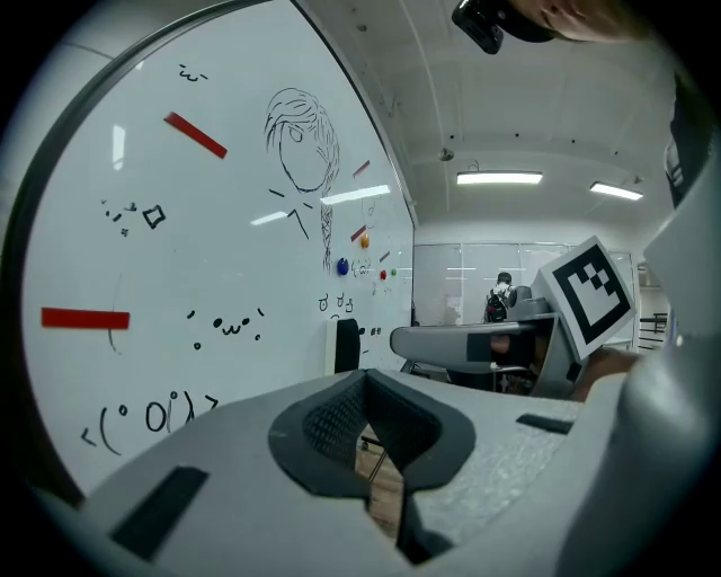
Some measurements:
Distance from camera: which is greater, the spot at pixel (487, 353) or the eraser at pixel (346, 346)?
=> the eraser at pixel (346, 346)
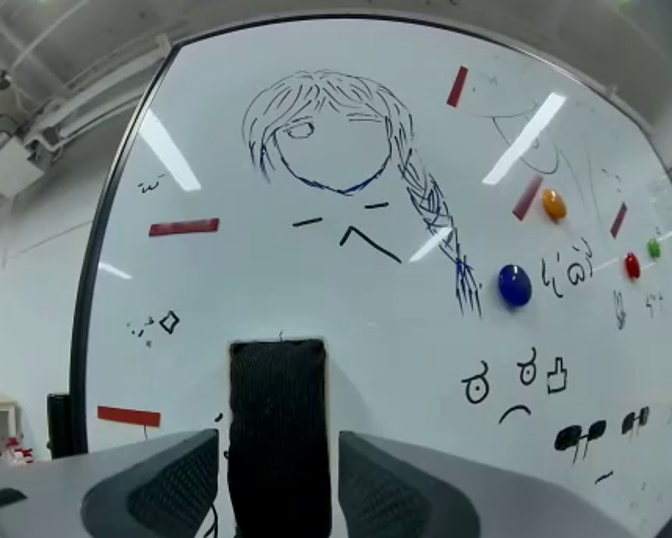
Distance from camera: which is greater, the eraser at pixel (278, 443) or the spot at pixel (226, 165)?
=> the spot at pixel (226, 165)
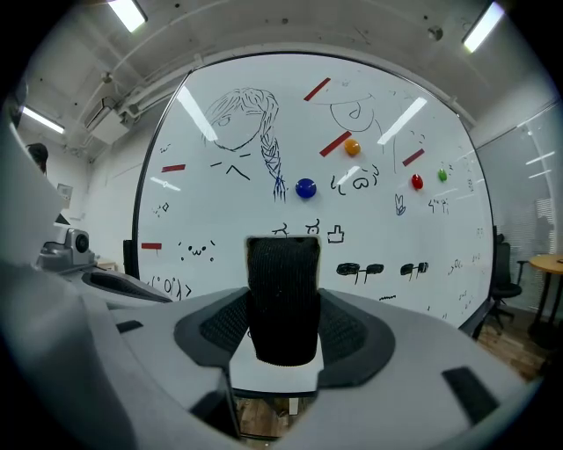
Distance from camera: which is greater, the eraser at pixel (282, 295) or the whiteboard at pixel (387, 236)?
=> the whiteboard
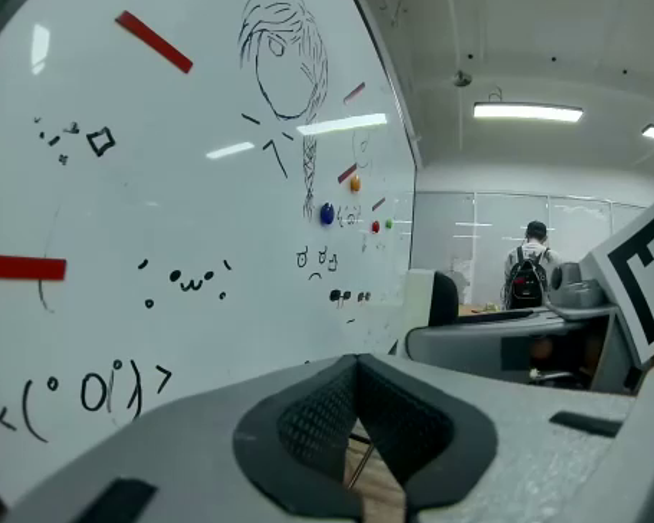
Distance from camera: which is greater, the spot at pixel (212, 220) or the spot at pixel (454, 252)?
=> the spot at pixel (454, 252)
